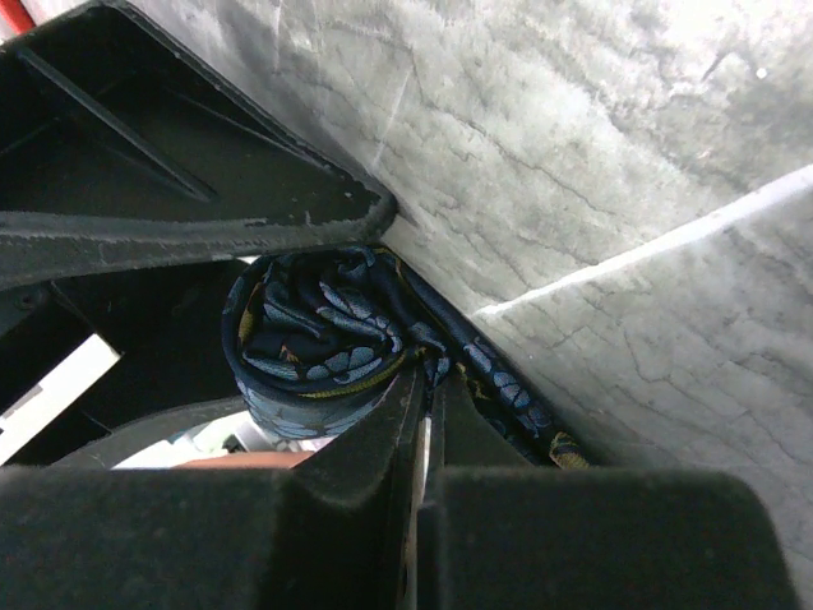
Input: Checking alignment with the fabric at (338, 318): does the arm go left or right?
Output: left
